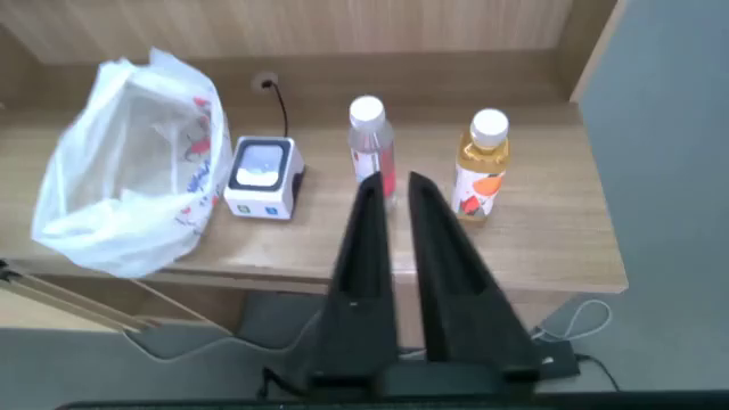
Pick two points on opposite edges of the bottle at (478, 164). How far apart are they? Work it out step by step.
Real size: about 5.5 cm
Edges: (457, 161), (505, 168)
Apparent size = sqrt((505 - 457)^2 + (168 - 161)^2) = 49 px
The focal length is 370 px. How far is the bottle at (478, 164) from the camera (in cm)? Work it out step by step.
Distance = focal length * real size / apparent size = 370 * 5.5 / 49 = 41.5 cm
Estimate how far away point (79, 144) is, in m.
0.580
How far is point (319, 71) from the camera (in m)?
0.709
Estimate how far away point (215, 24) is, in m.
0.636
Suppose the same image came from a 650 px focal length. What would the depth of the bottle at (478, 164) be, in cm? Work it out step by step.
Distance = focal length * real size / apparent size = 650 * 5.5 / 49 = 73.0 cm
